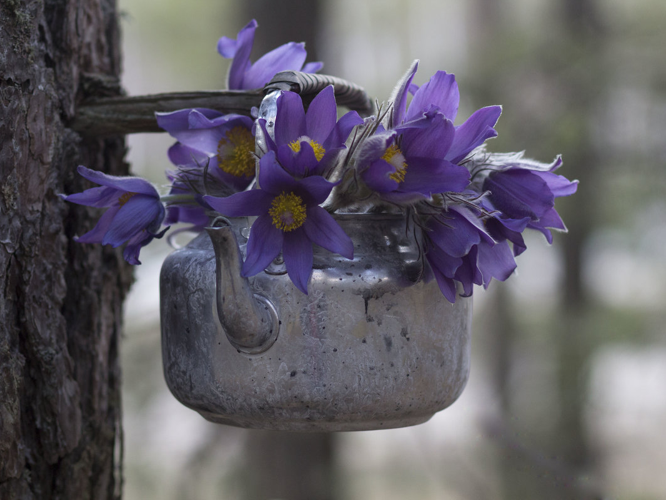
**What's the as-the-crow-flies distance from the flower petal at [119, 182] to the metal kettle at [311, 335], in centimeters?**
14.6 cm

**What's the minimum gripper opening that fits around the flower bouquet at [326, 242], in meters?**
0.272 m

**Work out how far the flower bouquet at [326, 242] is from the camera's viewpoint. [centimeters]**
51.4 cm

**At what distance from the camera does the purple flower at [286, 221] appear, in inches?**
20.2 in

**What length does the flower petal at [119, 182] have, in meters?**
0.048 m

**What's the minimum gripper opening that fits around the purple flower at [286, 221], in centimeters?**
6.6 cm

